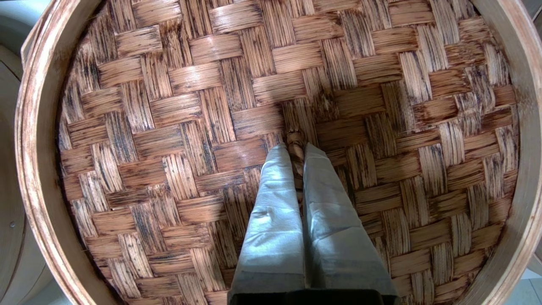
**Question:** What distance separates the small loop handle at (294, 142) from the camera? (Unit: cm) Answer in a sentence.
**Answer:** The camera is 14.4cm from the small loop handle at (294, 142).

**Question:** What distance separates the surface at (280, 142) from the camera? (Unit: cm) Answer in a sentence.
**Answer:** The camera is 14.7cm from the surface at (280, 142).

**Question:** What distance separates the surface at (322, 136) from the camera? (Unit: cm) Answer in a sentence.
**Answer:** The camera is 14.8cm from the surface at (322, 136).

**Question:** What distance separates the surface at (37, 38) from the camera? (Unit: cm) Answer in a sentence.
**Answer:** The camera is 13.3cm from the surface at (37, 38).

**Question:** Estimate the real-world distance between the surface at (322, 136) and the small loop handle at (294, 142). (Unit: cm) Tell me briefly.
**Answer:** Approximately 1.6cm.

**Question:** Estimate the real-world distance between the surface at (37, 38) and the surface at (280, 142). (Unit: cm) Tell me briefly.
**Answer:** About 13.0cm apart.

